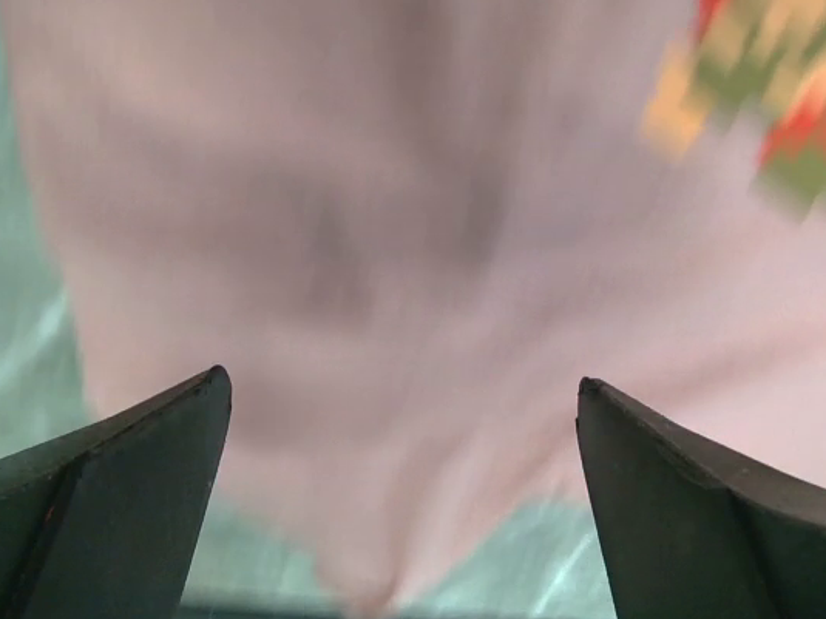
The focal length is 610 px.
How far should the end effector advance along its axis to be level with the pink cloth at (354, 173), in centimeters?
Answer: 5.7
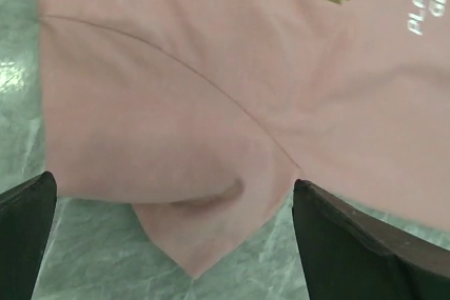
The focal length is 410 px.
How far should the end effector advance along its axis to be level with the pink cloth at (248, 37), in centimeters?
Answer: 17.1
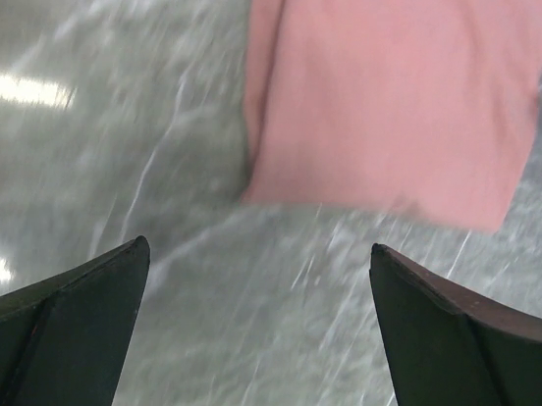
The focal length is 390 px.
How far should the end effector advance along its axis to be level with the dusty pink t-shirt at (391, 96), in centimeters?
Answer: 15.3
